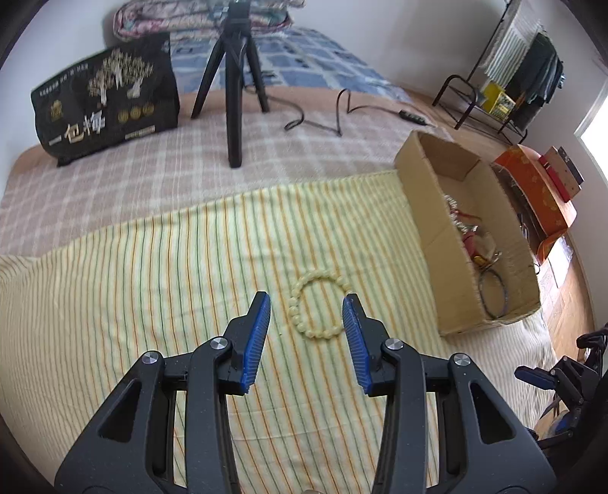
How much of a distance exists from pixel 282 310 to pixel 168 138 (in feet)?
0.87

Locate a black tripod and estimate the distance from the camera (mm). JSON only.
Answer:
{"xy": [233, 87], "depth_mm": 207}

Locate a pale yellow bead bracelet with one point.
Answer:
(300, 304)

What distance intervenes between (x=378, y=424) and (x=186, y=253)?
225 mm

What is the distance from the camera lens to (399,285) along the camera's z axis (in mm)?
215

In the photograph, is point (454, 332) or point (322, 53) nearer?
point (454, 332)

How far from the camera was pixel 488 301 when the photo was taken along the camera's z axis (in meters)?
0.22

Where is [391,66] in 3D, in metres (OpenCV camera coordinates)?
(0.659, -1.320, 1.336)

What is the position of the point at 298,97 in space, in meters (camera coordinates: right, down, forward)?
(-0.012, -0.254, 0.362)

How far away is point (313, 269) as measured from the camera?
8.16 inches

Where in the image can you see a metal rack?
[467, 109]

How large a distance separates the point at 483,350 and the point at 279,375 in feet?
0.79

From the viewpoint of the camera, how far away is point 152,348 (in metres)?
0.14

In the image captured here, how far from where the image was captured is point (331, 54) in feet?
2.17

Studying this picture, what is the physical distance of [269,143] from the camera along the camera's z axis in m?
0.28

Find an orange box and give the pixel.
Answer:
[540,190]

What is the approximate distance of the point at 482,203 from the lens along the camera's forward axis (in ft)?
0.99

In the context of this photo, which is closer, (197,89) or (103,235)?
(103,235)

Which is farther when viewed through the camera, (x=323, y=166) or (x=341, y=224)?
(x=323, y=166)

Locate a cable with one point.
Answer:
(338,114)

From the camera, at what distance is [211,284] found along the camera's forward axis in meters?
0.18

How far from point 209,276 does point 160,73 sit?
26.1 cm

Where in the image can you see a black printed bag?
[110, 99]
